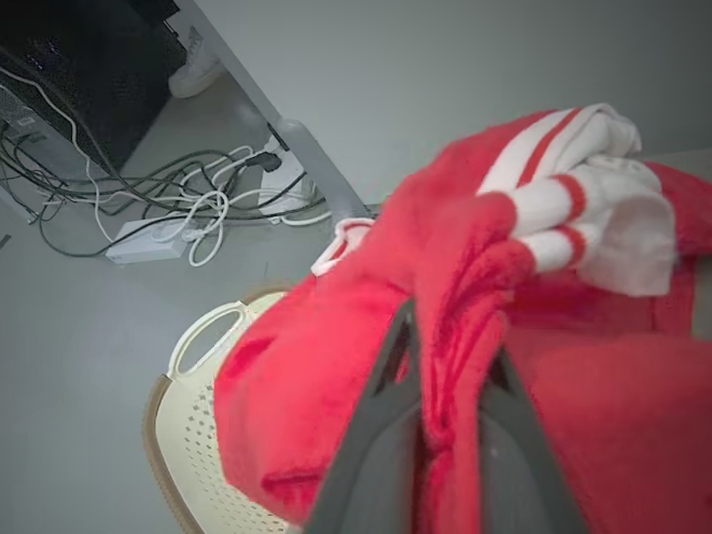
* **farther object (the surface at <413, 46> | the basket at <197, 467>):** basket at <197, 467>
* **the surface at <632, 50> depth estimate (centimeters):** 43
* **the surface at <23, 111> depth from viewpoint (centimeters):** 129
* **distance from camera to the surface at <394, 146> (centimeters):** 65
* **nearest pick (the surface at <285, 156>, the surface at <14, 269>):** surface at <285, 156>
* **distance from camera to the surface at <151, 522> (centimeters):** 80
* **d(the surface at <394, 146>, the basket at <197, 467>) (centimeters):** 44
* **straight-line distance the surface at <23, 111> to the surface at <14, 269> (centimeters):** 40
